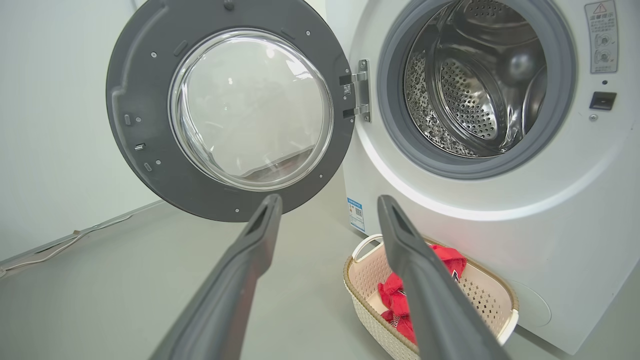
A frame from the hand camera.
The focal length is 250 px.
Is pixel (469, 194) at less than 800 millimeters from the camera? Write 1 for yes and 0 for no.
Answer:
1
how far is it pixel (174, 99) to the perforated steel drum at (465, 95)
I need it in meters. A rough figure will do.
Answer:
0.53
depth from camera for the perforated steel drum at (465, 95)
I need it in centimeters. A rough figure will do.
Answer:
48
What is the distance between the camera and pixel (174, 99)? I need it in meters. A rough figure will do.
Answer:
0.38
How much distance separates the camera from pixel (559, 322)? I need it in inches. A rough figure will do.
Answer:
16
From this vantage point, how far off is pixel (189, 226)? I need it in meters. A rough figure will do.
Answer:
0.99
